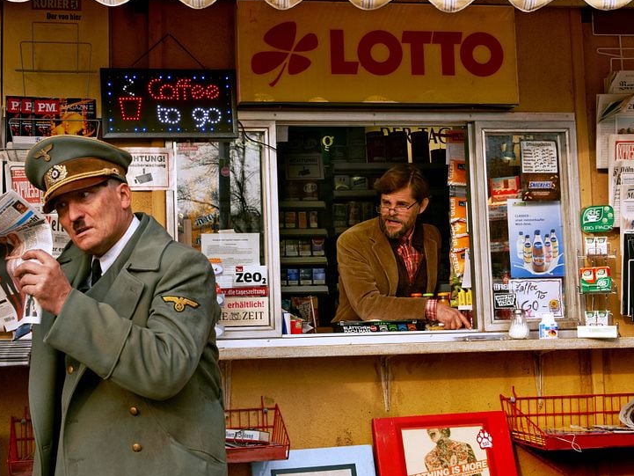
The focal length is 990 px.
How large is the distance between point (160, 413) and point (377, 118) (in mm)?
2946

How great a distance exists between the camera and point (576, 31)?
5.79m

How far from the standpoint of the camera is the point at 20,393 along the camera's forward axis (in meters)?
4.88

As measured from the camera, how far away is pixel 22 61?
508 centimetres

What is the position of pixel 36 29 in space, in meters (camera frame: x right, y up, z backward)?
(-1.47, 1.09, -5.12)

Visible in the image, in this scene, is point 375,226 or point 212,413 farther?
point 375,226

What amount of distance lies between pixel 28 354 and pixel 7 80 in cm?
143

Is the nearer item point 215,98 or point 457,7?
point 457,7

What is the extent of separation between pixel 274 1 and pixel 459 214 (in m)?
2.13

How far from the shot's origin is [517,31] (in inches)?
226

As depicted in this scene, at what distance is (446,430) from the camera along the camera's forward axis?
5354 millimetres

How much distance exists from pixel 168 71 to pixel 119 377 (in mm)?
2709

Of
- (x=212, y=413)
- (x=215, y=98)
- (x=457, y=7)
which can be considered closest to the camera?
(x=212, y=413)

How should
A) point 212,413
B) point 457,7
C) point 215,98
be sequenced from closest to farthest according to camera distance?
1. point 212,413
2. point 457,7
3. point 215,98

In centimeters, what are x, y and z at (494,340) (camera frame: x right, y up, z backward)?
(97, -56, -547)

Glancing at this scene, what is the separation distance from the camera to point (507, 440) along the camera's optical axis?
213 inches

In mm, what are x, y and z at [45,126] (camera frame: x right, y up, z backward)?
(-1399, 576, -5037)

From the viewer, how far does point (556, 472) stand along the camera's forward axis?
5.48m

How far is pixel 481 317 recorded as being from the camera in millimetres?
5589

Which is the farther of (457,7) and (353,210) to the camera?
(353,210)

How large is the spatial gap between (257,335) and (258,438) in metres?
0.58

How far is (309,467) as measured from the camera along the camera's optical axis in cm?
514

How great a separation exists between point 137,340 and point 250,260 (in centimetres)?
251
